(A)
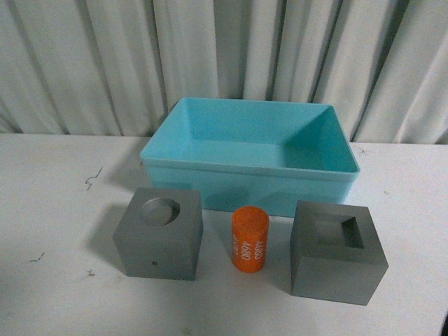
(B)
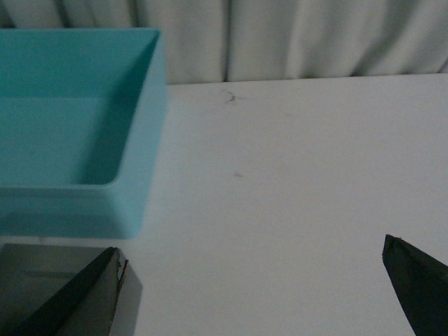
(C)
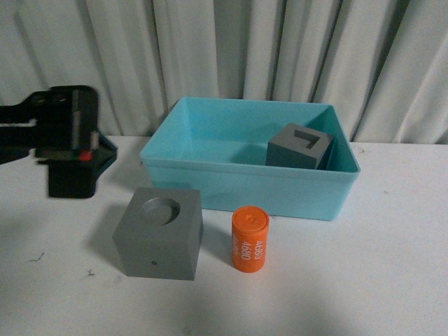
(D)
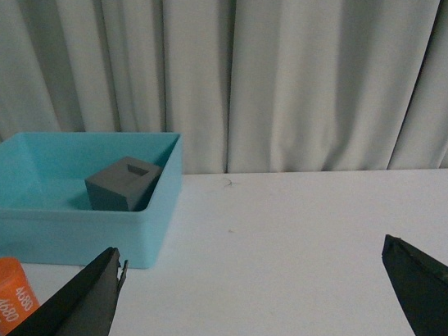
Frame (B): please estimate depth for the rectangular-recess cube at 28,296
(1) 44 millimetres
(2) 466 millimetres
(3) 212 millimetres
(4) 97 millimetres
3
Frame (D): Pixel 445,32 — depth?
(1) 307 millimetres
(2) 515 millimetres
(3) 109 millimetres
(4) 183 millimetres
2
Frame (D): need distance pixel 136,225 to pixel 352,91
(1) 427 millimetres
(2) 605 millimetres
1
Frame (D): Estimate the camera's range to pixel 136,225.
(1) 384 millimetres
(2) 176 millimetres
1
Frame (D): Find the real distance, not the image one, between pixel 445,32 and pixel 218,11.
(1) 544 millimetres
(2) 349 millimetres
2
